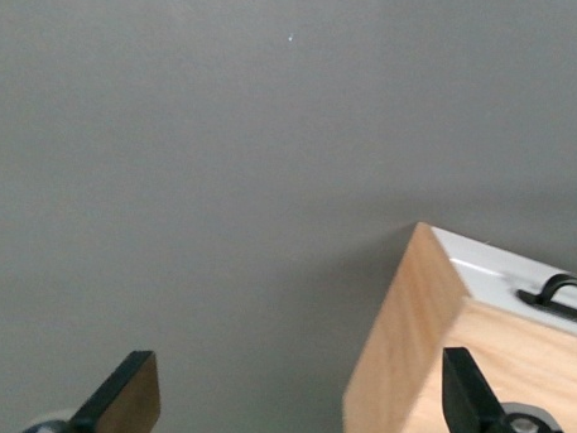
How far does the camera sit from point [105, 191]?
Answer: 23.2 inches.
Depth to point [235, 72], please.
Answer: 21.1 inches.
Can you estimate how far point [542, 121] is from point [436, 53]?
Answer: 5.7 inches.
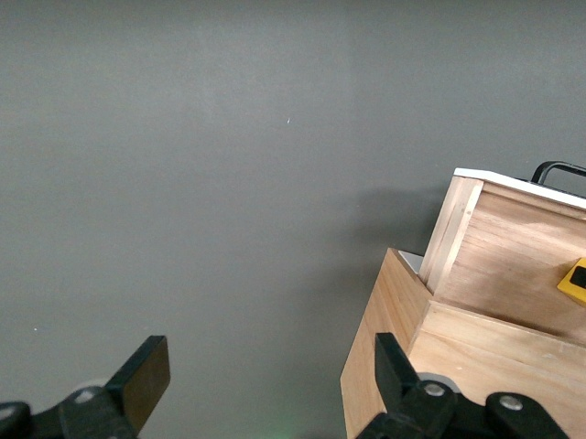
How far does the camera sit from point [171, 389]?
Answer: 25.7 inches.
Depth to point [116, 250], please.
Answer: 23.3 inches.
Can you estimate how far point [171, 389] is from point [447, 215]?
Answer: 22.4 inches.
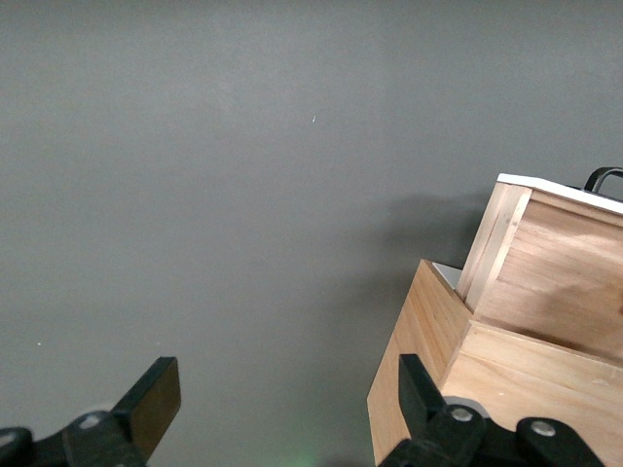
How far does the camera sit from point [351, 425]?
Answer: 25.2 inches.
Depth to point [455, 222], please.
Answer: 21.3 inches.
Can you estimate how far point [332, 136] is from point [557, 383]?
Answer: 15.2 inches.
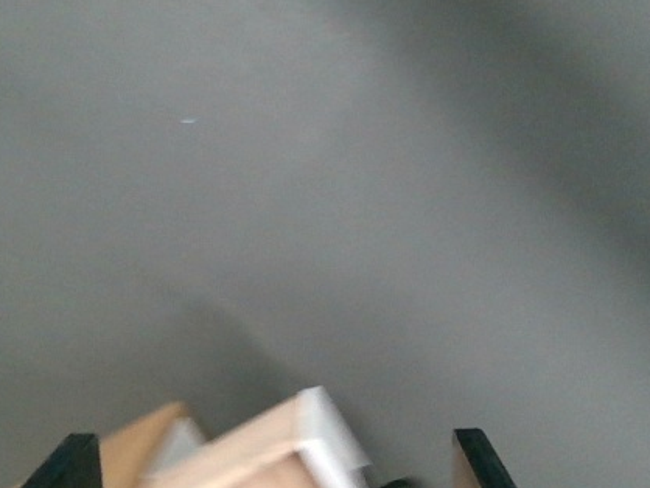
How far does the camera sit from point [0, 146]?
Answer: 20.5 inches.
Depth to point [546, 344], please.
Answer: 21.2 inches.
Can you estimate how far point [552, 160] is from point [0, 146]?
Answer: 18.8 inches.
